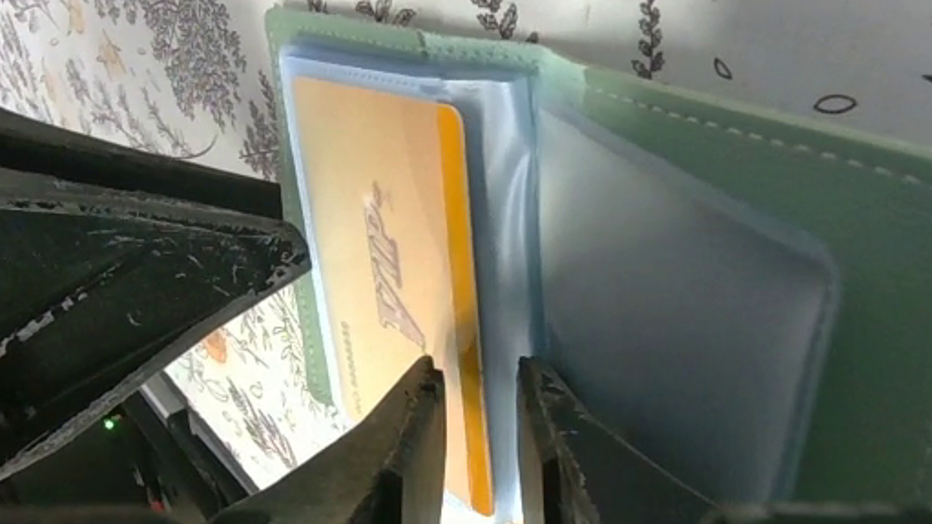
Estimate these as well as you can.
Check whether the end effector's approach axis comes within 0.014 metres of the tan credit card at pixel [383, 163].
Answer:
no
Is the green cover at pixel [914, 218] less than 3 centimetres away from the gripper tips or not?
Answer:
no
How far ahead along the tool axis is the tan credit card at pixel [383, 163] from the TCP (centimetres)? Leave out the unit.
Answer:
2.9
